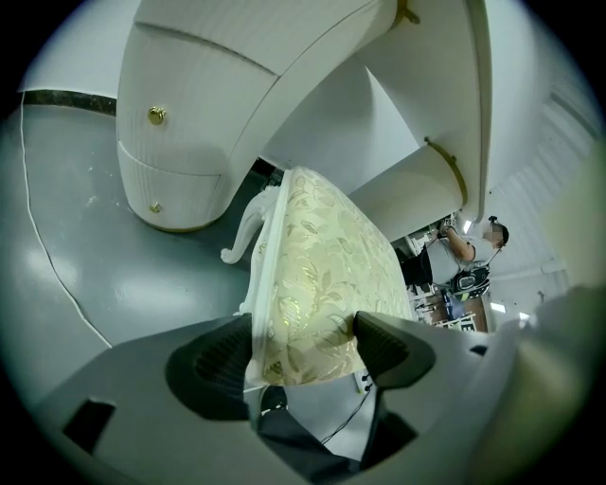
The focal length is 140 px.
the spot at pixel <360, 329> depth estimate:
8 centimeters
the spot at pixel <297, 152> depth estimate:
57 centimeters
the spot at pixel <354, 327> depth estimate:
9 centimeters
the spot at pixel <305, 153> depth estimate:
58 centimeters
